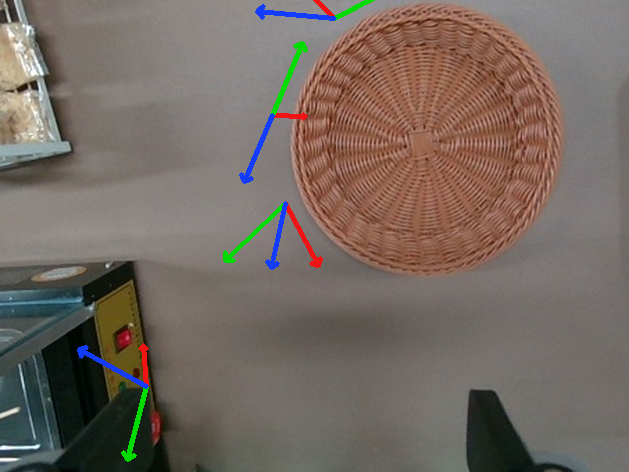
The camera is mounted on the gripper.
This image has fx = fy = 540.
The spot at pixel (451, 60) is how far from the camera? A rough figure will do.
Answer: 59 centimeters
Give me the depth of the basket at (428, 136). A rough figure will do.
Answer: 61 centimeters
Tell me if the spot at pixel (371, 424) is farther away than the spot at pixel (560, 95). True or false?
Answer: true
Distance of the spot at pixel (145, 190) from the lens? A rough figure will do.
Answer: 70 centimeters
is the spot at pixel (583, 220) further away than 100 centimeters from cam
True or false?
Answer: false
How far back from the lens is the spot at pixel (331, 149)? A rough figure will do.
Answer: 63 centimeters
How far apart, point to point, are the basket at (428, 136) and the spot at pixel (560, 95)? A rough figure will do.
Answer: 16 centimeters
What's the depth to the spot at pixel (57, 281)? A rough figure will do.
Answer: 64 centimeters
